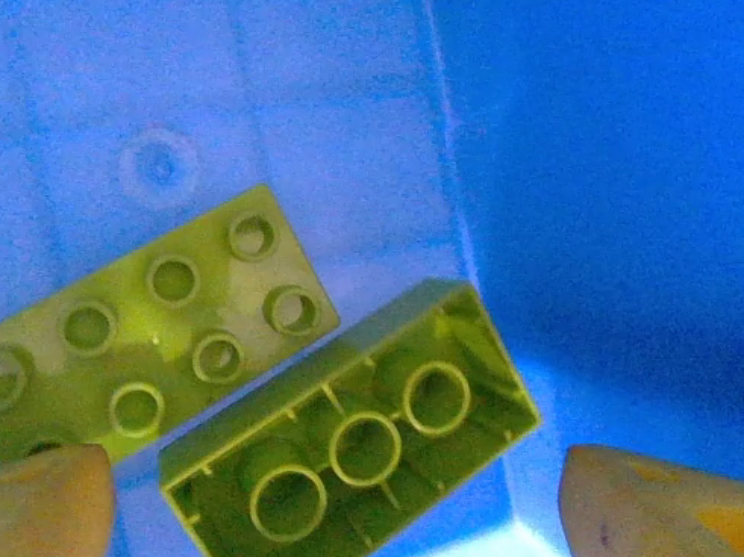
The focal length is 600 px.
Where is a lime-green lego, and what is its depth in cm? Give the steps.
Location: (106, 364)
Edges: (99, 271), (180, 422)
Span in the image = √((180 − 99)² + (422 − 271)²) = 171 px
Actual span ≈ 3.5 cm
Distance = focal length × actual span ÷ span in the image = 600 × 3.5 ÷ 171 = 12.3 cm
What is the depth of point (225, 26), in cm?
13.6
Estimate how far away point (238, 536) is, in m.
0.112
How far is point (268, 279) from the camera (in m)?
0.130
